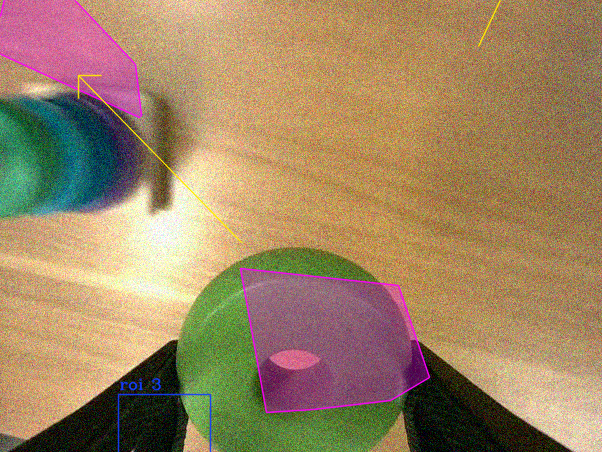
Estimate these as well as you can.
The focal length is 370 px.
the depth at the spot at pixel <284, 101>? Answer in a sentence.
From where the picture was taken, the spot at pixel <284, 101> is about 247 millimetres away.
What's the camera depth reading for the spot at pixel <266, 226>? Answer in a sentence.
From the viewpoint of this photo, the spot at pixel <266, 226> is 270 millimetres away.
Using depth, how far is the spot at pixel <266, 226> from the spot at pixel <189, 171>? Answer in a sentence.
The actual distance between the spot at pixel <266, 226> and the spot at pixel <189, 171> is close to 68 millimetres.
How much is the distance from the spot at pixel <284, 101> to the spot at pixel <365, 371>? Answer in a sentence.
The segment joining the spot at pixel <284, 101> and the spot at pixel <365, 371> has a length of 207 millimetres.
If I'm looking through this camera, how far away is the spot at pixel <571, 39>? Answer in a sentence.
The spot at pixel <571, 39> is at a depth of 223 millimetres.
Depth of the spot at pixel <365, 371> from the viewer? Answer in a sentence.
Looking through the camera, the spot at pixel <365, 371> is about 77 millimetres away.
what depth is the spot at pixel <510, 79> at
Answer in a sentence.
The distance between the lens and the spot at pixel <510, 79> is 231 millimetres.
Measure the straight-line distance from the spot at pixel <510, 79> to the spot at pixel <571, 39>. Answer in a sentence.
The spot at pixel <510, 79> and the spot at pixel <571, 39> are 39 millimetres apart.
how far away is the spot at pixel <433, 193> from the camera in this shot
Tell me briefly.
The spot at pixel <433, 193> sits 254 millimetres from the camera.
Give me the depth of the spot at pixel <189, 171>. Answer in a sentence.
From where the picture was taken, the spot at pixel <189, 171> is about 265 millimetres away.
